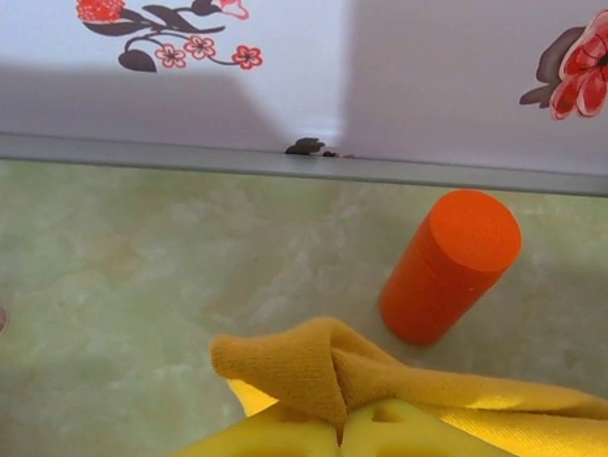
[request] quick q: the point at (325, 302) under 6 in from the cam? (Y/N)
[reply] N
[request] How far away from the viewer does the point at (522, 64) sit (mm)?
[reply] 358 mm
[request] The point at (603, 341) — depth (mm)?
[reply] 360 mm
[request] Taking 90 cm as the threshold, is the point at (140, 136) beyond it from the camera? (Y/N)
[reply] N
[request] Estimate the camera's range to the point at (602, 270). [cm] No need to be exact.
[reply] 39 cm
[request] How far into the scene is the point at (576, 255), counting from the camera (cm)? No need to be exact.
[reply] 40 cm
